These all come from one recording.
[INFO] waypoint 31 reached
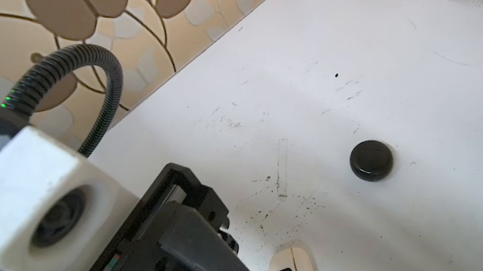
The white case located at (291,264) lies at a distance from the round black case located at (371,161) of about 5.7 inches.
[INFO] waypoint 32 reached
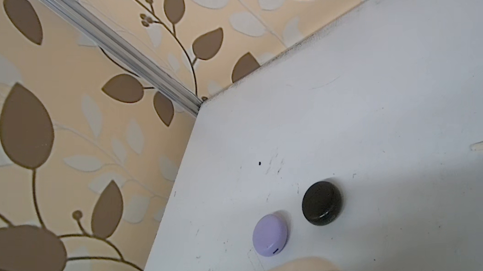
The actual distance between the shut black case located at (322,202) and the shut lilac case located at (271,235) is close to 3.0 inches.
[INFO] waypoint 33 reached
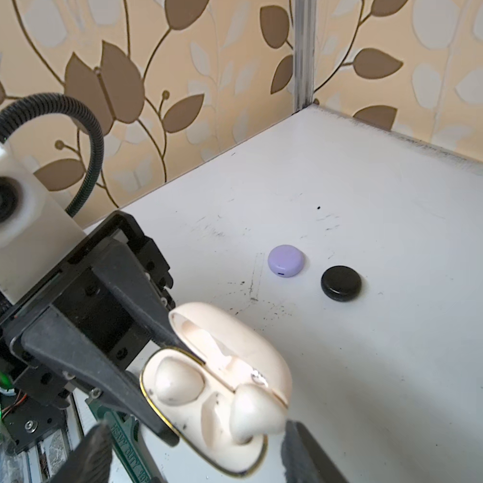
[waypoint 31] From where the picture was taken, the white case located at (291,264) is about 12.4 inches away.
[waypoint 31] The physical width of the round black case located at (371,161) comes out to 1.9 inches.
